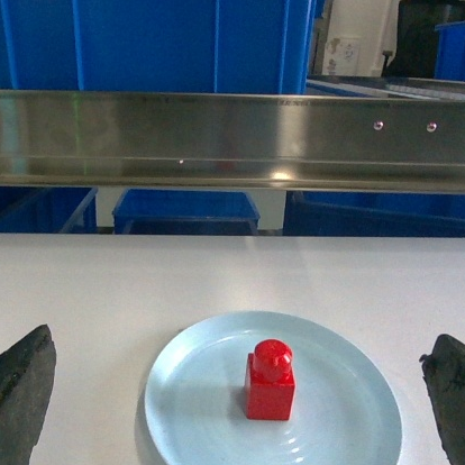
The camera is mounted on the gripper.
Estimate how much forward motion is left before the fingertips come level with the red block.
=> Approximately 14.4cm.
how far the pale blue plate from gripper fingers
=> Estimated at 24.9cm.
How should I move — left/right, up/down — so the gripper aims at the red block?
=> Shift 3.7cm right and 16.4cm down.
